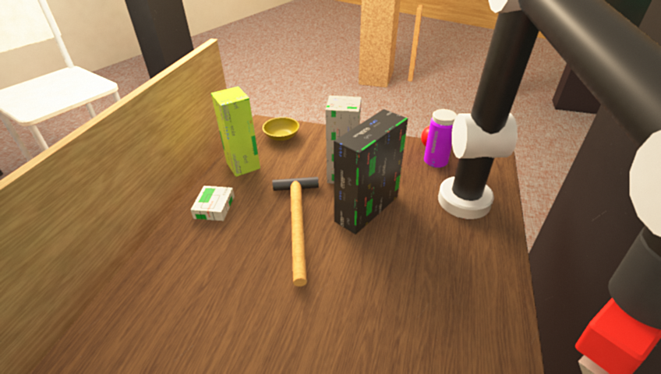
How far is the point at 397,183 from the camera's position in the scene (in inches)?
34.78

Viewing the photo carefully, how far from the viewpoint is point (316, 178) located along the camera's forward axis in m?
0.935

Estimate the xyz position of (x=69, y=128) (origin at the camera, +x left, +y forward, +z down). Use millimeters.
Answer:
(1646, 2439, -367)

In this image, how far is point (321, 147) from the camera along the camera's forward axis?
42.56 inches

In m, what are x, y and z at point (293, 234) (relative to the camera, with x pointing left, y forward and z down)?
(0.077, 0.799, 0.099)

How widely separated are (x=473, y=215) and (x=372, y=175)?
257mm

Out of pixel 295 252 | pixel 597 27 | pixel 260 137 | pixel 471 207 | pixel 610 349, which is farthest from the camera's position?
pixel 260 137

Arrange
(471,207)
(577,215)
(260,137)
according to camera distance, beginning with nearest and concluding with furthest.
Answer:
(471,207) < (577,215) < (260,137)

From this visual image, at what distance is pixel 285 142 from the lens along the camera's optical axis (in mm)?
1101

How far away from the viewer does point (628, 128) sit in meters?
0.360

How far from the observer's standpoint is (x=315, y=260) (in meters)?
0.774

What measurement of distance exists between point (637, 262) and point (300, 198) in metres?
0.640

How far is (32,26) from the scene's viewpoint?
1829 mm

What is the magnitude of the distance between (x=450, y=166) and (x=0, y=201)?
0.928m

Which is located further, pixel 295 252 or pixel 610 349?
pixel 295 252

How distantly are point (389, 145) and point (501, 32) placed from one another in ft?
0.891

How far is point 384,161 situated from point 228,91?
40.8cm

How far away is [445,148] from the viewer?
3.150 feet

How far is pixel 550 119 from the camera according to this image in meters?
2.469

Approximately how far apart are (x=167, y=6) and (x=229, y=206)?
6.163ft

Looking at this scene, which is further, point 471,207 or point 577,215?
point 577,215

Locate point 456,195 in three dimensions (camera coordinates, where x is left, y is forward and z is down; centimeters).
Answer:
(-28.2, 86.5, 1.8)
